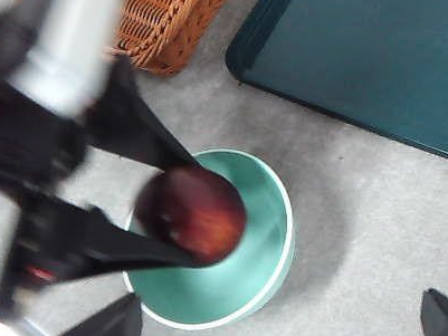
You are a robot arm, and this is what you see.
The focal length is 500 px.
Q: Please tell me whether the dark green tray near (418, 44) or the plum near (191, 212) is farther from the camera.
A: the dark green tray
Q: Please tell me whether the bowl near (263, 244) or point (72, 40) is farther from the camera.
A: the bowl near (263, 244)
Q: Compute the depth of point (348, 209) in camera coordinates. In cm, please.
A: 34.9 centimetres
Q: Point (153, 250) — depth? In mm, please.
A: 258 millimetres
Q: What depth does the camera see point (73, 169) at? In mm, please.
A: 263 millimetres
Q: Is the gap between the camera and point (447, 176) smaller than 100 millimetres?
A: no
